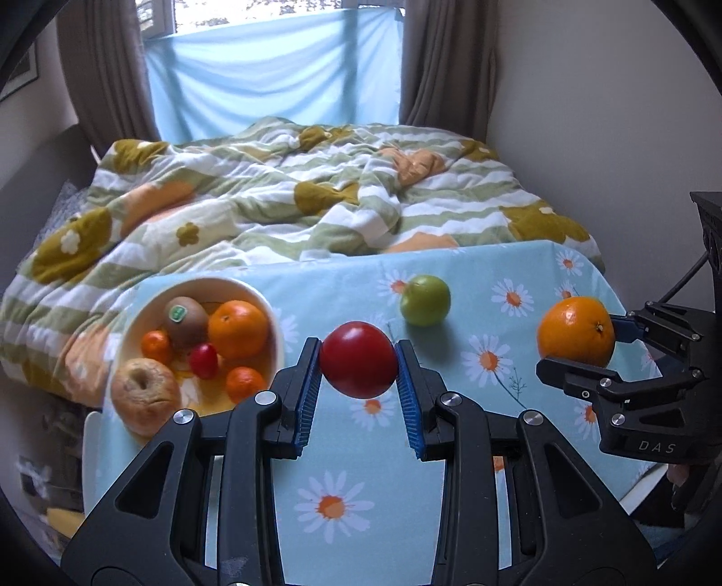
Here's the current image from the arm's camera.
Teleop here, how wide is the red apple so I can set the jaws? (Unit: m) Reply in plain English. roughly 0.030 m
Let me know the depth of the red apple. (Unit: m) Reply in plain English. Approximately 0.103 m.
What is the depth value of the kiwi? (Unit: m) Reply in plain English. It's about 0.234 m away.
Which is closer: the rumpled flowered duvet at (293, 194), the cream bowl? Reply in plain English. I'd say the cream bowl.
